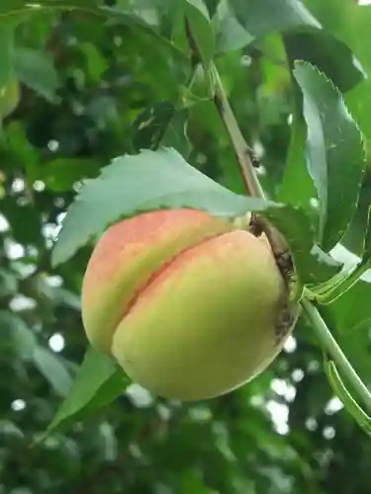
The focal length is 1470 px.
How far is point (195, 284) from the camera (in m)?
0.396
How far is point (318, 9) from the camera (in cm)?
53.8
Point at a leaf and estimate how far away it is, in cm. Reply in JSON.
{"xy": [143, 196], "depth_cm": 35.0}
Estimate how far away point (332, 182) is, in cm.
42.7
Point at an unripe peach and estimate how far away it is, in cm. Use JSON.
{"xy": [185, 302], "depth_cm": 39.6}
